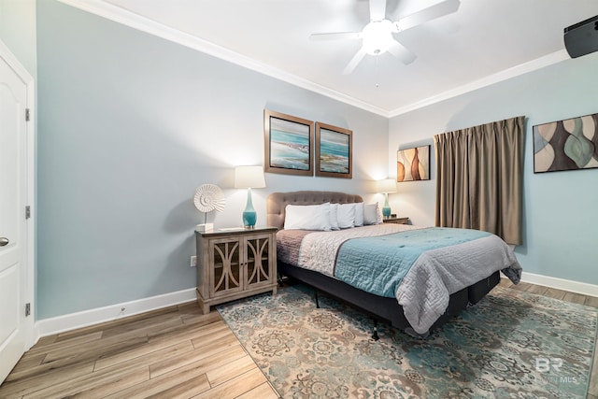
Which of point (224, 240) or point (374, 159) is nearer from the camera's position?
point (224, 240)

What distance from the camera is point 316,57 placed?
117 inches

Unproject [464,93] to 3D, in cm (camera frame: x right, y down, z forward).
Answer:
(264, -168, 373)

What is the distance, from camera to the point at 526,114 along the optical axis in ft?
10.4

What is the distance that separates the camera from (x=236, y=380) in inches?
56.0

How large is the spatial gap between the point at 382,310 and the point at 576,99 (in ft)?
11.5

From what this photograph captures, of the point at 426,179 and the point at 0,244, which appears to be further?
the point at 426,179

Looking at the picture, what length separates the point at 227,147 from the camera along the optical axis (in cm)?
289

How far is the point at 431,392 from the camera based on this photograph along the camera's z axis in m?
1.31

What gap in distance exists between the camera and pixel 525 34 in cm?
254

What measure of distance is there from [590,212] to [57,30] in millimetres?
5709

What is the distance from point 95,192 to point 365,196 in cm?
396

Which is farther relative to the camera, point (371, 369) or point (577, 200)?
point (577, 200)

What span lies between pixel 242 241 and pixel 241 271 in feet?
1.05

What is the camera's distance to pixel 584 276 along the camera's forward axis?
2.74 metres

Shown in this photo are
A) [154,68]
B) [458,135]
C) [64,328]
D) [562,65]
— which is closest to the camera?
[64,328]

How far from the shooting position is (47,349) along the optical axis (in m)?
1.74

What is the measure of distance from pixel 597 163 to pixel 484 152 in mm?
1073

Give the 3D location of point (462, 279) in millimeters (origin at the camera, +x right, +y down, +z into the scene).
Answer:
(1252, 617, 1799)

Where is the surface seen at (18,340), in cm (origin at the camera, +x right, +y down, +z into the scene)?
(-191, 96, 159)

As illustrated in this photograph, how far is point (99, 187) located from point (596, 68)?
539 centimetres

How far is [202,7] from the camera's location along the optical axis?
86.4 inches

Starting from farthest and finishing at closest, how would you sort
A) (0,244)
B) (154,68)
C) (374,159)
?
1. (374,159)
2. (154,68)
3. (0,244)
